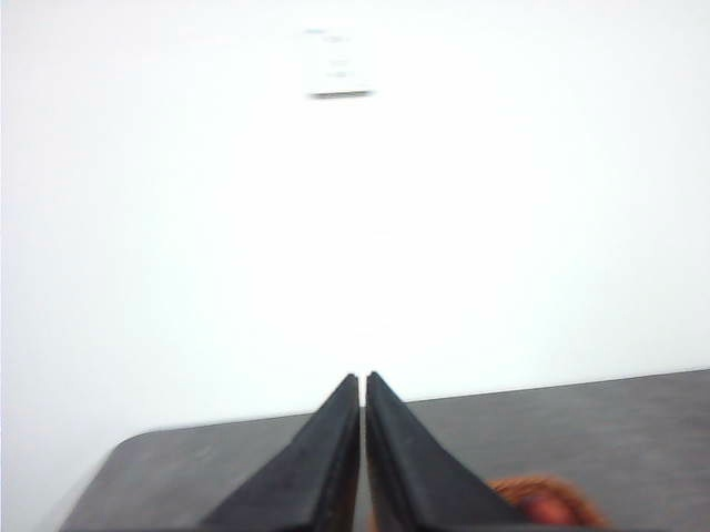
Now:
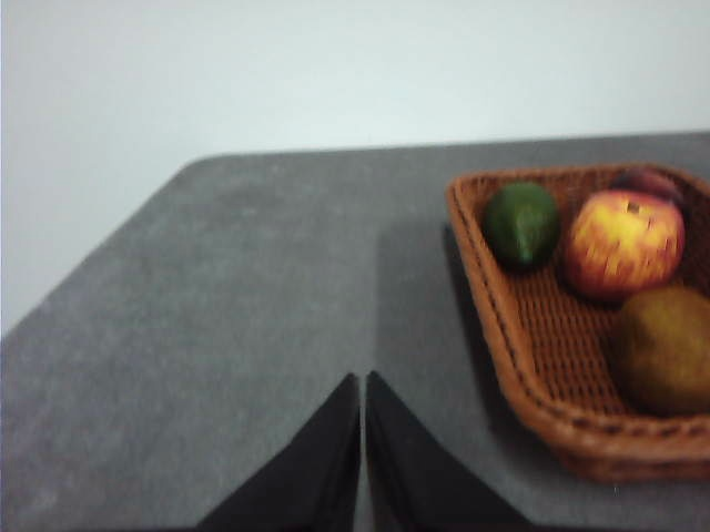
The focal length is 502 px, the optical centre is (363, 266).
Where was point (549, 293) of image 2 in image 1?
out of view
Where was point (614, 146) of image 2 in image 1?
[503, 409]
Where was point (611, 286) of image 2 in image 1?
out of view
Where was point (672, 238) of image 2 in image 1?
out of view
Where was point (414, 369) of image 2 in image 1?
out of view
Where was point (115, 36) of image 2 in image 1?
[38, 340]
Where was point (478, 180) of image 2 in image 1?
hidden
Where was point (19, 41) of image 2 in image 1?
out of view
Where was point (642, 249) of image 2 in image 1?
out of view
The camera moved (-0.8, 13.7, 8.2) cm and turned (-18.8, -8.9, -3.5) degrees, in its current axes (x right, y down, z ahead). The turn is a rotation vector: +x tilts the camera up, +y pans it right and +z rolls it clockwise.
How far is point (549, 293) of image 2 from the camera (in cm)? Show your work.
Same point in image 1: out of view, so can't triangulate
Estimated depth ≈ 36.0 cm
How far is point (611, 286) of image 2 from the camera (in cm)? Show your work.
Same point in image 1: out of view, so can't triangulate
Estimated depth ≈ 31.8 cm
